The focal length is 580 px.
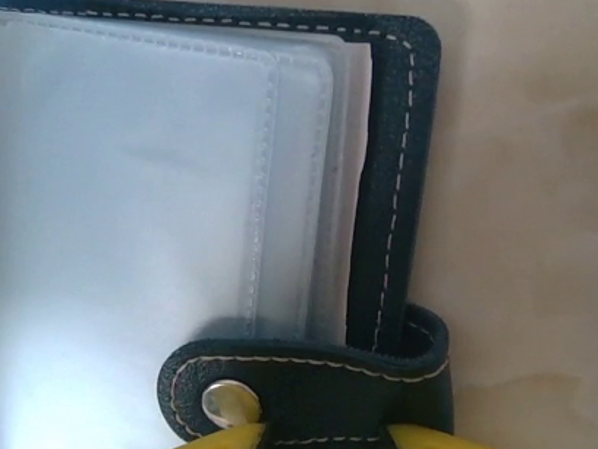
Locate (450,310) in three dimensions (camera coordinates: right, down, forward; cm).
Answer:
(2.4, 1.3, 8.8)

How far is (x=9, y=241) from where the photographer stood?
10.3 cm

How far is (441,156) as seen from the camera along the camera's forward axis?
0.281 feet

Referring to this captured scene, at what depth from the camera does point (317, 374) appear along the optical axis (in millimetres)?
85

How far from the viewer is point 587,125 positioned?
79 millimetres

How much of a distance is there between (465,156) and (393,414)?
1.57 inches

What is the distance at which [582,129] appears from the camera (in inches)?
3.11

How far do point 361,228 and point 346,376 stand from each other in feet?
0.072

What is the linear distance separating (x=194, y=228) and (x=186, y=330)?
17mm

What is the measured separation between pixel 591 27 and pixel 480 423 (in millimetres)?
61

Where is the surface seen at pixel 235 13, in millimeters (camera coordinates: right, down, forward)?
(-10, -33, 92)

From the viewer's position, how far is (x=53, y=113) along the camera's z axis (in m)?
0.097

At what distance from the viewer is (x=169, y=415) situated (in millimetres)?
93

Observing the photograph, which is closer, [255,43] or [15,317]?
[255,43]

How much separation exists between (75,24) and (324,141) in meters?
0.046

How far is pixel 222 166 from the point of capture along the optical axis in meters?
0.089

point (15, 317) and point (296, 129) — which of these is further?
point (15, 317)

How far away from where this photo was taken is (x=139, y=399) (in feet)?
0.328

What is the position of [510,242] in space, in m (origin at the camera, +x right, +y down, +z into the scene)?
(0.031, 0.003, 0.084)

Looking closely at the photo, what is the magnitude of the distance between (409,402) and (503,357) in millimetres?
16
